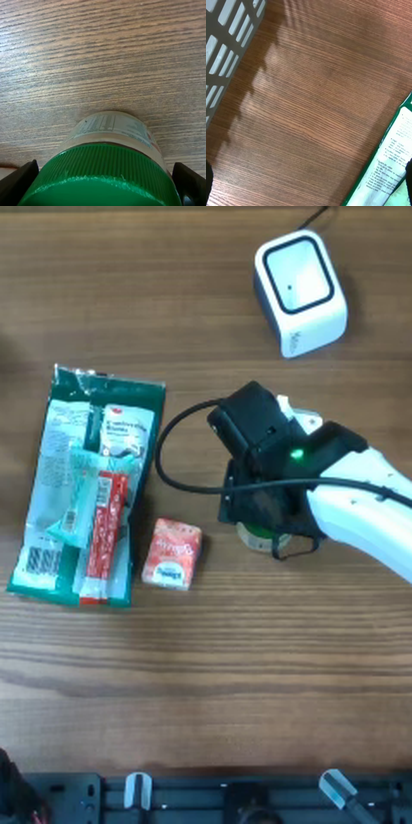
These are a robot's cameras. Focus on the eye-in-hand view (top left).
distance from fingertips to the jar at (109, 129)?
2.1 centimeters.
